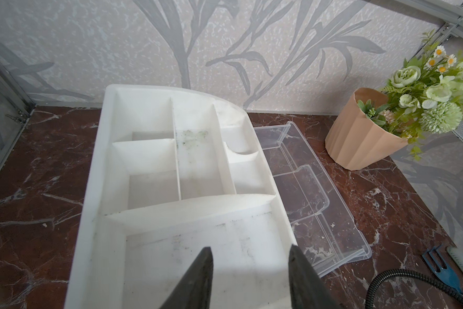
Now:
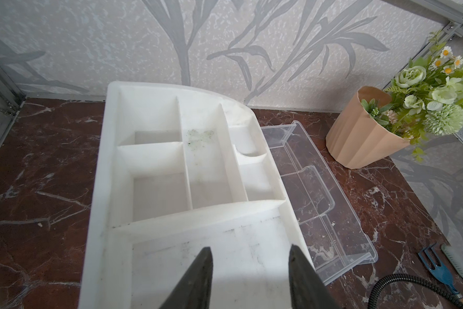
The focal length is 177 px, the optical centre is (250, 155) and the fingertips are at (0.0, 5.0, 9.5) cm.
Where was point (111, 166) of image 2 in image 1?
[105, 160]
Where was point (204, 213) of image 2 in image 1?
[193, 205]
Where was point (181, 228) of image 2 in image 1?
[173, 220]
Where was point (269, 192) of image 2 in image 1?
[260, 188]
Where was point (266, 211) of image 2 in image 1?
[257, 207]
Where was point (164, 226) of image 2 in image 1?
[155, 217]
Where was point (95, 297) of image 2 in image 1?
[85, 280]
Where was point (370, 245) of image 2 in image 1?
[364, 242]
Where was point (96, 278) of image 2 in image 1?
[86, 260]
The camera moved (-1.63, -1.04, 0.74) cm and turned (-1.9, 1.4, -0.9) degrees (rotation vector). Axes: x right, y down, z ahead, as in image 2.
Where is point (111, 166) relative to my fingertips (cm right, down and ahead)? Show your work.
Match in image 1: (105, 160)
Lens distortion: small
Corrected for the turn = (105, 160) rotated by (1.9, -1.4, 0.9) degrees = (98, 152)
Shift in y = 152 − 166 = -14 px
Pixels from centre = 152 − 155 = -3 px
Depth = (focal length × move down − pixels from centre × move ahead) / shift = (177 × (-1.04) − (-3) × 0.74) / (-14) = (-184.08 − (-2.22)) / (-14) = -181.86 / (-14) = 13.0 cm
Right of the camera = (x − centre x) × depth / focal length = (111 − 250) × 13.0 / 177 = -10.2 cm
Down from the camera = (y − centre y) × depth / focal length = (166 − 155) × 13.0 / 177 = 0.8 cm
Offset = (right, down, depth) − fingertips = (-10.2, 0.8, 13.0) − (0.0, 5.0, 9.5) = (-10.2, -4.2, 3.5) cm
If I closed now, would that point be between the fingertips? no
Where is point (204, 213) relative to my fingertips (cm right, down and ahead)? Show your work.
Match in image 1: (193, 205)
Lens distortion: small
Corrected for the turn = (193, 205) rotated by (1.9, -1.4, 0.9) degrees = (188, 198)
Shift in x = 188 − 204 = -16 px
Pixels from centre = 188 − 250 = -62 px
Depth = (focal length × move right − pixels from centre × move ahead) / shift = (177 × (-1.63) − (-62) × 0.74) / (-16) = (-288.51 − (-45.88)) / (-16) = -242.63 / (-16) = 15.2 cm
Right of the camera ≈ -4.0 cm
Down from the camera ≈ 4.7 cm
Offset = (right, down, depth) − fingertips = (-4.0, 4.7, 15.2) − (0.0, 5.0, 9.5) = (-4.0, -0.3, 5.7) cm
If I closed now, would that point be between the fingertips? no
